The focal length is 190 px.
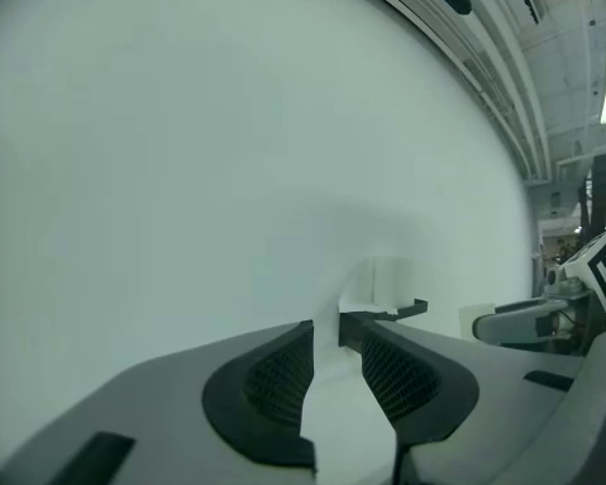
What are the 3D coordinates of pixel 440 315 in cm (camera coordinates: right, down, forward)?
(45.2, 25.4, 51.6)

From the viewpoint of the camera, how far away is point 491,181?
835 millimetres

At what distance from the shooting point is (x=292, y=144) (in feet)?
1.152

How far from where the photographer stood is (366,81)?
17.71 inches

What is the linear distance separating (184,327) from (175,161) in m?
0.257

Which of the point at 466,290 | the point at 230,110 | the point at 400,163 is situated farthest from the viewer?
the point at 466,290

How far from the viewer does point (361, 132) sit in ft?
1.383

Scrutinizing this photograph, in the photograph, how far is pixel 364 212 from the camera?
41.0 centimetres

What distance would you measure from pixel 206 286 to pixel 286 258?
0.448ft

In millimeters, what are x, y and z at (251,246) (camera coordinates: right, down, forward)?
(-85, 6, 315)

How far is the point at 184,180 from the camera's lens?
27.7 centimetres

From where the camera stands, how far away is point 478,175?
0.741 meters

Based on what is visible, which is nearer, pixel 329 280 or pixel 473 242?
pixel 329 280

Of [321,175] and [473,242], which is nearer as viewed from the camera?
[321,175]

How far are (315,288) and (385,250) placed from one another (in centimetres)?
19.9

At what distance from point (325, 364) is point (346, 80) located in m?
0.702

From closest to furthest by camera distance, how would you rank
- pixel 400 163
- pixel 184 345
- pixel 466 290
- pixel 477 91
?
pixel 184 345
pixel 400 163
pixel 466 290
pixel 477 91

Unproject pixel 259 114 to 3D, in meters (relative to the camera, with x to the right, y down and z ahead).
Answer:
(-0.090, -0.244, 0.328)

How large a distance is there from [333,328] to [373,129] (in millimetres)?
500

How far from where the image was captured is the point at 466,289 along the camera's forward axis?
59.7cm

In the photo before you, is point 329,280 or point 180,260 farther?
point 329,280

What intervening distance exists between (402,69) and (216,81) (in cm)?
75.6

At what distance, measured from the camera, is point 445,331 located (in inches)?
20.74
